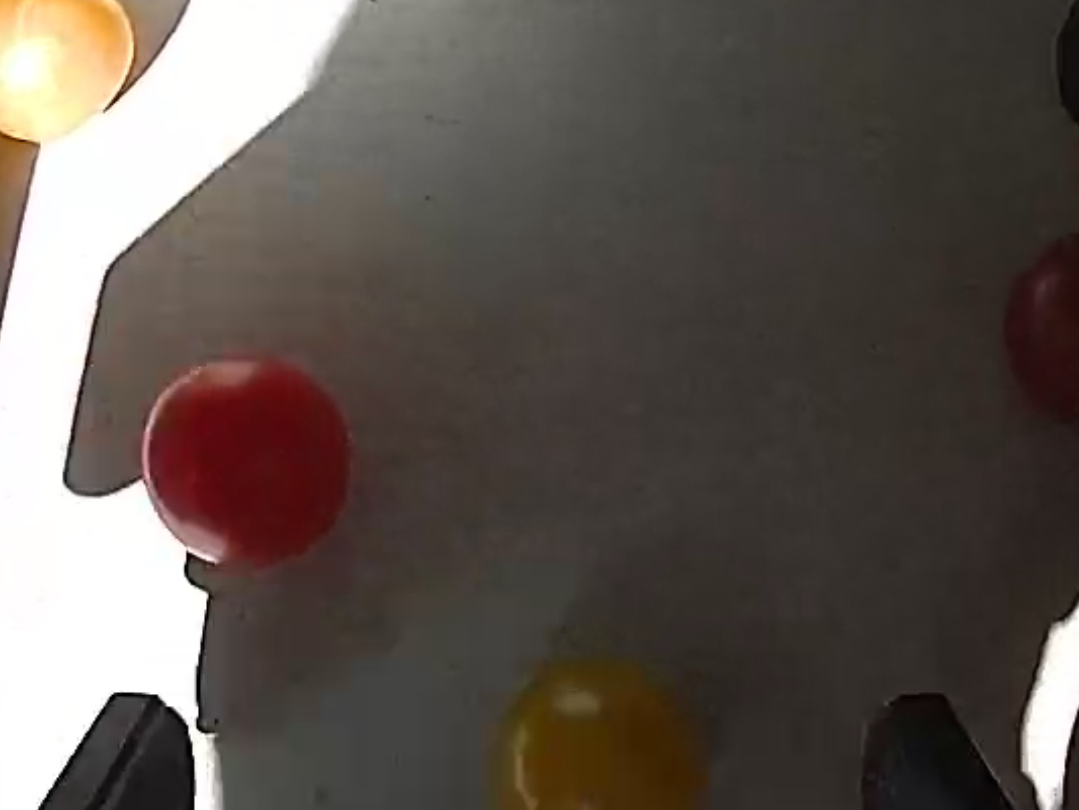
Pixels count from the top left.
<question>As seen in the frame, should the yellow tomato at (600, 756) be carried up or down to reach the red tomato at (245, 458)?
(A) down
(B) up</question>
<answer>(B) up</answer>
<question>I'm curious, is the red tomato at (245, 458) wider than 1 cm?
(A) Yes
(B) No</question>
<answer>(A) Yes</answer>
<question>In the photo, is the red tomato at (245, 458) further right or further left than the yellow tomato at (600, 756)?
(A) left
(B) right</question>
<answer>(A) left</answer>
